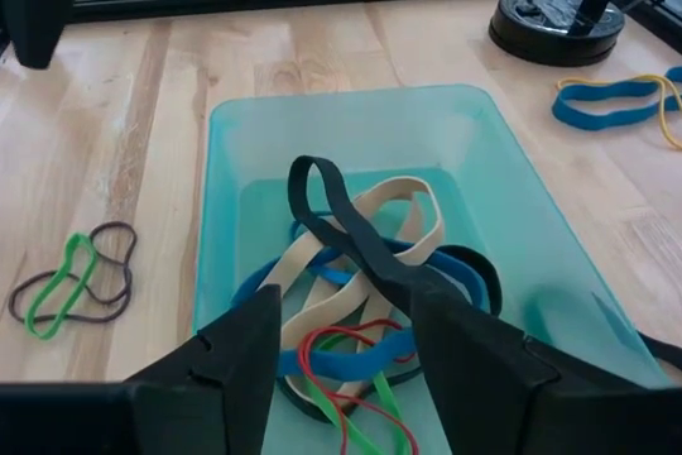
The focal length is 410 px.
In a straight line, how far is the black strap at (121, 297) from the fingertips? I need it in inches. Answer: 7.7
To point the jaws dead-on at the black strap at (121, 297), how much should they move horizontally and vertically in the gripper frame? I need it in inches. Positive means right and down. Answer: (-5.0, 2.9)
